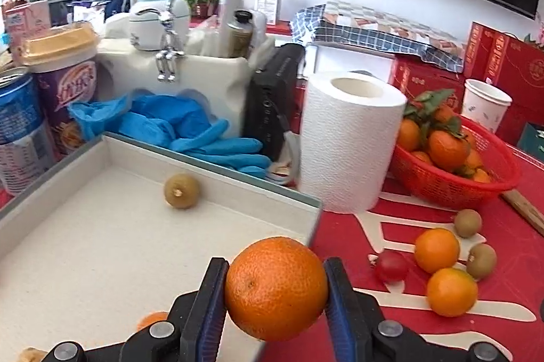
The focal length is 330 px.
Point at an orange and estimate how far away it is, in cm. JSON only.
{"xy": [276, 289], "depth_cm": 9.6}
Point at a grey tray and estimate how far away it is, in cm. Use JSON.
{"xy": [196, 179], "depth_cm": 25.3}
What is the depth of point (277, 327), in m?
0.095
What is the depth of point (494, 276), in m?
0.219
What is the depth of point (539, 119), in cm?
112.7
